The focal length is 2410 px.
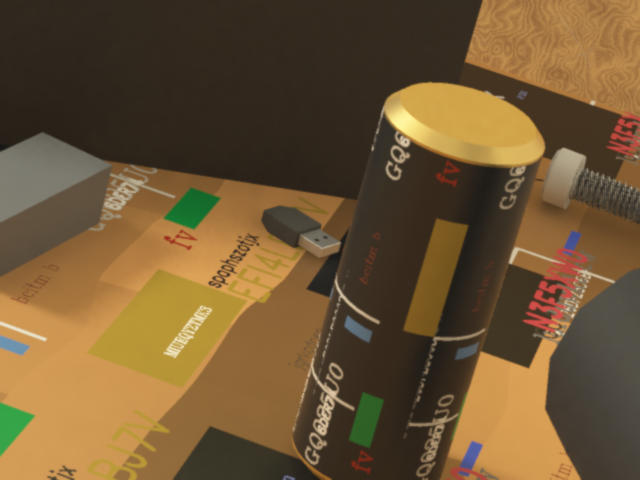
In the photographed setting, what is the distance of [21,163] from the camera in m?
0.905

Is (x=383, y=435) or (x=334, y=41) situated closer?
(x=383, y=435)

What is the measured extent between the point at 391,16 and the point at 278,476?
24.2cm

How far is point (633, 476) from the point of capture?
2.127 ft

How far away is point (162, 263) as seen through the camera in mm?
917

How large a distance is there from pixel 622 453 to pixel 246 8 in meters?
0.357

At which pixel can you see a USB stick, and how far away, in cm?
(298,230), 95.2 cm

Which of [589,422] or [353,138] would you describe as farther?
[353,138]

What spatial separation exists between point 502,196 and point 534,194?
1.010ft

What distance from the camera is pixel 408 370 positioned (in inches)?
30.60

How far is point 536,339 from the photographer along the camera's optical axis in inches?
36.87

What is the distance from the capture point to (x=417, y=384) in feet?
2.559

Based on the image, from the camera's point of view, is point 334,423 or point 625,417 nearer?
point 625,417

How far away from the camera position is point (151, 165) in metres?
0.988

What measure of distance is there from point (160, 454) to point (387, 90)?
0.803 ft

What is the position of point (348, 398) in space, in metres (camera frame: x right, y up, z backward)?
(0.009, -0.052, -0.787)

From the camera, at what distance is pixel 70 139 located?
0.977 meters

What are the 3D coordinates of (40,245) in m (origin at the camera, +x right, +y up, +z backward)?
(-0.104, -0.002, -0.896)
